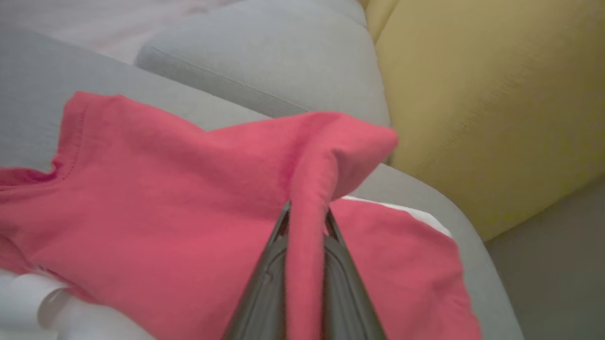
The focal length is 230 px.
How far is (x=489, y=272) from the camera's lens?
0.279 metres

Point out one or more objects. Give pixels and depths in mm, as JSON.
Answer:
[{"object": "yellow backrest", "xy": [491, 108], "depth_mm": 355}]

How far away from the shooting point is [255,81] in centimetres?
44.1

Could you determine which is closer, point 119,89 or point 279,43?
point 119,89

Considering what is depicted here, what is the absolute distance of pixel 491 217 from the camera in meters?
0.465

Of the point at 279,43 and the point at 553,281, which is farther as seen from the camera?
the point at 279,43

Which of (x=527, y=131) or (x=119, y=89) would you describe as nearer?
(x=119, y=89)

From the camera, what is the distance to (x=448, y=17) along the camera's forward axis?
56.3cm

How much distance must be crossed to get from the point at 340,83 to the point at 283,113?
19.5cm

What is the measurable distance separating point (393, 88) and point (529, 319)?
65.3cm

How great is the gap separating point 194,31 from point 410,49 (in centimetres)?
62.7

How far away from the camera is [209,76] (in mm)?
424

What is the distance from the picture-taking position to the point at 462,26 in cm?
48.2

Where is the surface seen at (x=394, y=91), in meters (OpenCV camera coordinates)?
(0.275, -0.292, 0.693)

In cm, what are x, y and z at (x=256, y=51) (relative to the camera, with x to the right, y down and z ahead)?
(-10.1, -29.8, 49.9)

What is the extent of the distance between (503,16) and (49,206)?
2.057 ft

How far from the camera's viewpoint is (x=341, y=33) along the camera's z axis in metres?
0.935

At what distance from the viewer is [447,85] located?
0.453 m
